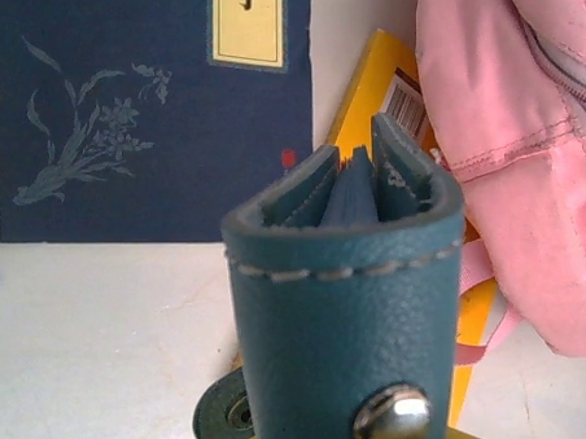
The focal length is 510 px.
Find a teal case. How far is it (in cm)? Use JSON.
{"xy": [346, 330], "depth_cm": 4.3}
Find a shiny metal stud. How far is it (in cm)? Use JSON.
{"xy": [390, 420], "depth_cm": 4.5}
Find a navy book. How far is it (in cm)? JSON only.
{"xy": [132, 84], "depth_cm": 20.6}
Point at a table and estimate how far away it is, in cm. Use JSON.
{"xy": [55, 356], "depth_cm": 20.2}
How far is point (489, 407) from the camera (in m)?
0.35
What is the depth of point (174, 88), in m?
0.21
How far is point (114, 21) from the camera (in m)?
0.20
